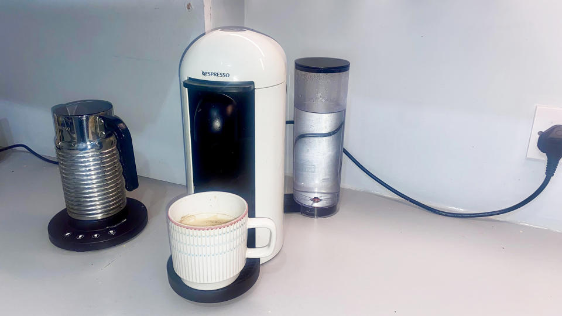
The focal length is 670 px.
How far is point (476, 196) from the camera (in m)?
1.048
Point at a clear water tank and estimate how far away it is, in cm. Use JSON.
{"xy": [318, 133], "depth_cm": 99.5}
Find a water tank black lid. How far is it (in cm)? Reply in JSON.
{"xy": [322, 65], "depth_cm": 96.6}
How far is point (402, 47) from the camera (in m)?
1.017
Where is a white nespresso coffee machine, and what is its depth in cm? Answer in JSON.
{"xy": [236, 132], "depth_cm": 86.2}
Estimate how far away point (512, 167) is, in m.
1.011
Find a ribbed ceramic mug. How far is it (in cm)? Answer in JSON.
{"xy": [213, 241], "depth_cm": 79.5}
